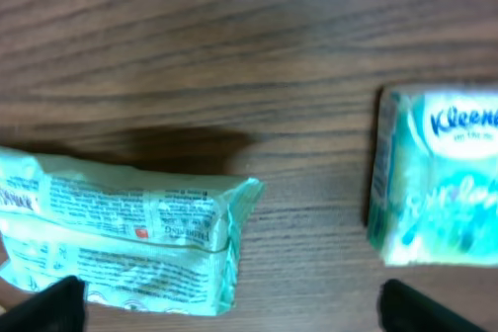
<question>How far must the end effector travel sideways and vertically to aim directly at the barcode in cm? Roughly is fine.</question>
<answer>left by 10 cm; up by 1 cm</answer>
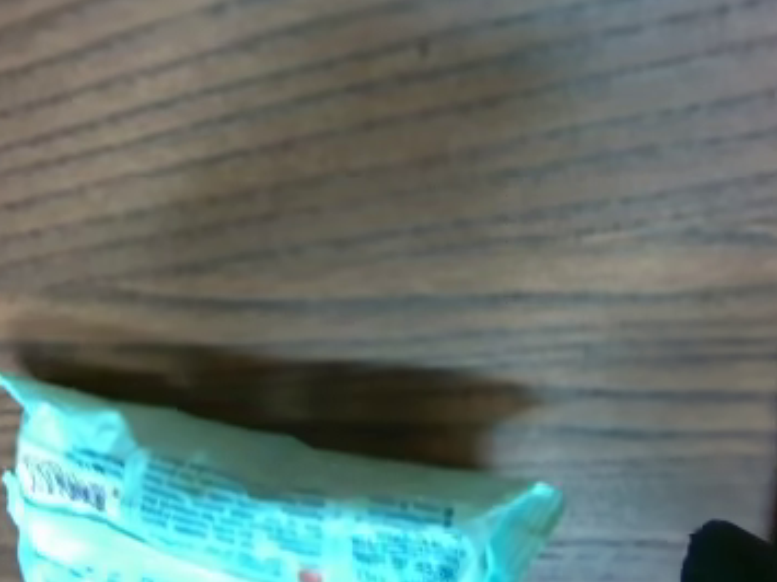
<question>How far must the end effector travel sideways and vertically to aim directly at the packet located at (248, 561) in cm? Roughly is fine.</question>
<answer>left by 2 cm; down by 4 cm</answer>
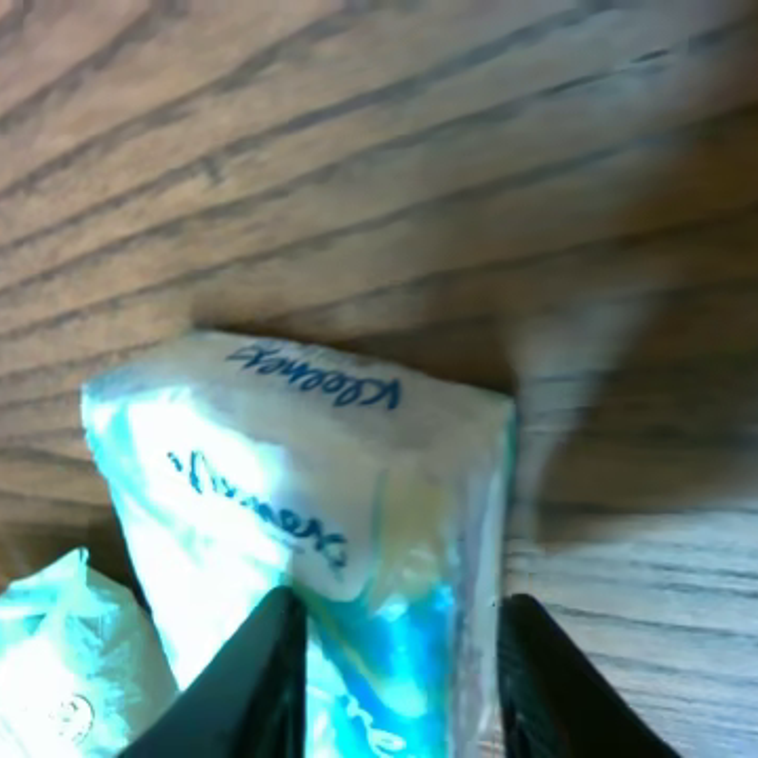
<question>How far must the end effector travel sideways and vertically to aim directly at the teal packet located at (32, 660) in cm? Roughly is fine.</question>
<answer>left by 7 cm; down by 3 cm</answer>
